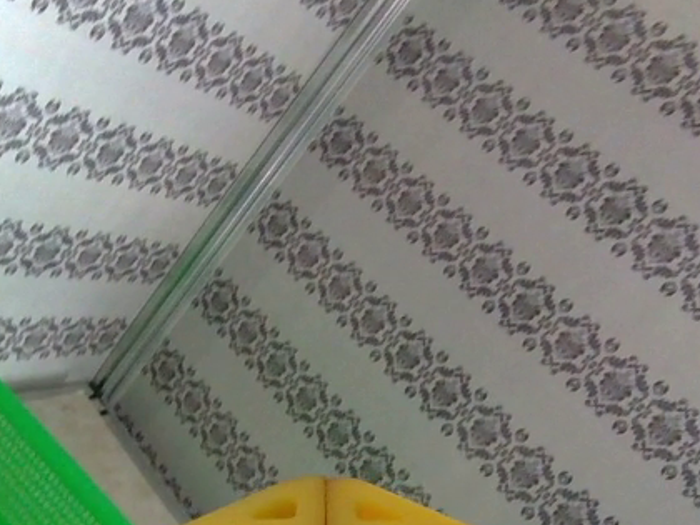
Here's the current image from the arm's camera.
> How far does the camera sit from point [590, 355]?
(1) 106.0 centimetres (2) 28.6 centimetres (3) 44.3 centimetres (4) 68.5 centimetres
(4)
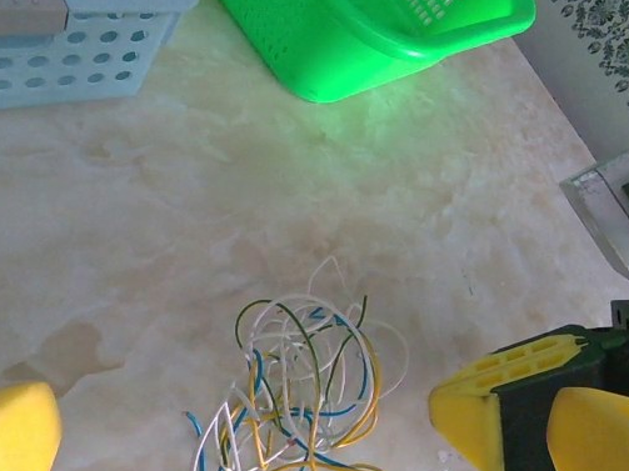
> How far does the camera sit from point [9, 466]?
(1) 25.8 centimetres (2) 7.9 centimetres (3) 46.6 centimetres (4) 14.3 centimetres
(2)
